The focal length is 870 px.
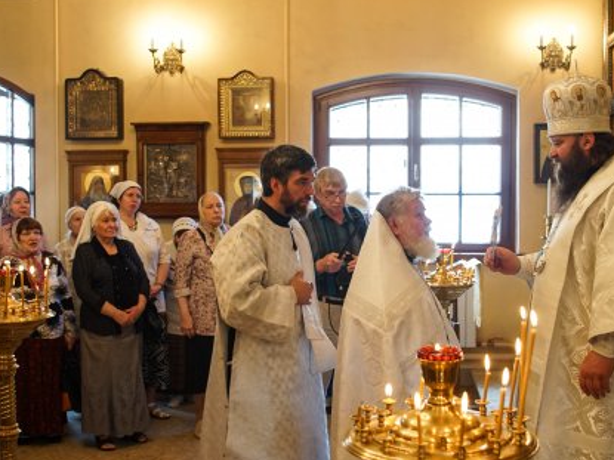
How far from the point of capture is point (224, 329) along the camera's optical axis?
3.64 metres

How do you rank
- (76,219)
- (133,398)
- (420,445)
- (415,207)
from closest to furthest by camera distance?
(420,445), (415,207), (133,398), (76,219)

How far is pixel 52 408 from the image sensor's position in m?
5.81

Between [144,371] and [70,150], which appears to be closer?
[144,371]

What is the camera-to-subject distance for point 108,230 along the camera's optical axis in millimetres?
5567

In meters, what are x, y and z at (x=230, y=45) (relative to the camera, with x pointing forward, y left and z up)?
(8.46, 0.75, 1.80)

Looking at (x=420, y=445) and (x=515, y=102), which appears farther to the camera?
(x=515, y=102)

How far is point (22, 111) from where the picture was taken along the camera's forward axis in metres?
8.87

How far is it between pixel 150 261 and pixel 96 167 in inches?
88.3

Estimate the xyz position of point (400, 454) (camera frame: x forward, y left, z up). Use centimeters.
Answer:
(163, -18, -42)

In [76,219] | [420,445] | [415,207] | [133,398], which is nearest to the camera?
[420,445]

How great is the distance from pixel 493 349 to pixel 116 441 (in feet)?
12.5

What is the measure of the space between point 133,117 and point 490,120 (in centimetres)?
352

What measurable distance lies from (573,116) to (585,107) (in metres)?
0.05

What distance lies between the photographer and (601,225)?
9.29 ft

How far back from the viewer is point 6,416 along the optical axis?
362cm

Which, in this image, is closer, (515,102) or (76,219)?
(76,219)

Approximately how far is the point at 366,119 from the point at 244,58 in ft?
4.39

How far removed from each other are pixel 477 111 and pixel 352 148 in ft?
4.22

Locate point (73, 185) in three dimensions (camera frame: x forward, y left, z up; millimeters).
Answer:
(8625, 2300, 437)

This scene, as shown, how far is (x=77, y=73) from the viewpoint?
867 centimetres

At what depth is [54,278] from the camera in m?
5.84

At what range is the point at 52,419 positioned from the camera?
5810mm
